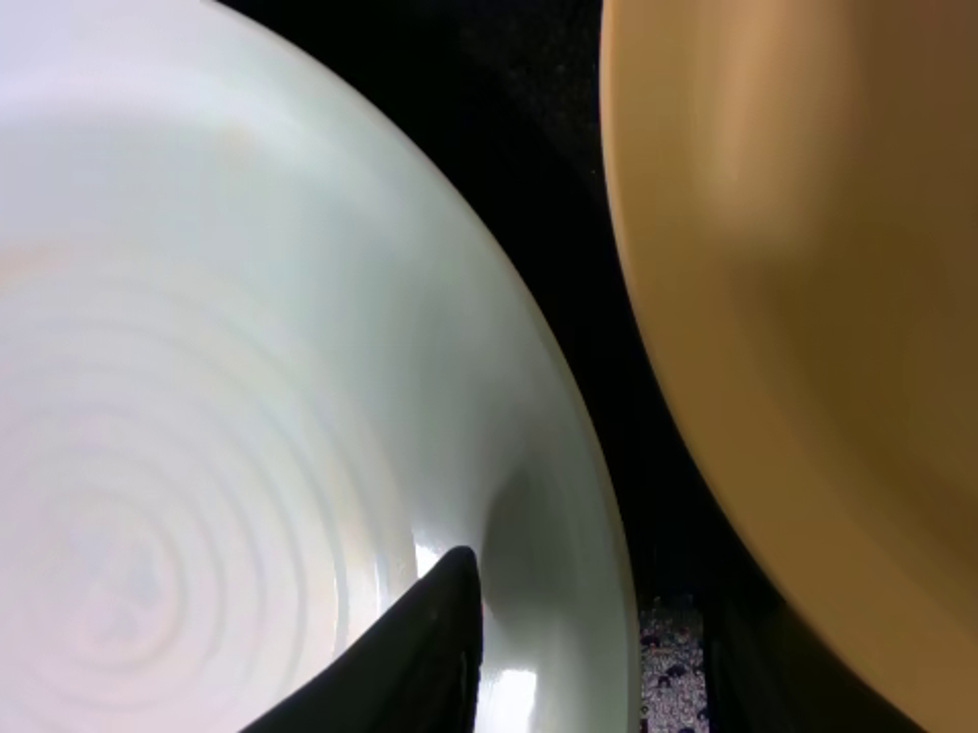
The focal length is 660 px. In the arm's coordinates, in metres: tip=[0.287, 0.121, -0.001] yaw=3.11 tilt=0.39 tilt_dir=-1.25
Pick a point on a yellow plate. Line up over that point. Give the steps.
Yellow plate: pixel (897, 347)
Where the gripper would land: (589, 589)
Gap right in the picture ≈ 0.038 m
Gap up in the picture ≈ 0.038 m
Picture right, in the arm's axes = (cos(yaw), sin(yaw)) = (cos(3.11), sin(3.11)) = (-1.000, 0.032)
Picture up, in the arm's axes = (-sin(yaw), cos(yaw)) = (-0.032, -1.000)
Move = gap right × picture right + gap up × picture up = 0.038 × (-1.000, 0.032) + 0.038 × (-0.032, -1.000) = (-0.039, -0.037) m
Target = tip + move = (0.287, 0.121) + (-0.039, -0.037) = (0.248, 0.084) m
Length of the move = √((-0.039)² + (-0.037)²) = 0.054 m
Lined up before moving (within 0.02 m)? 0.054 ≥ 0.02, so no
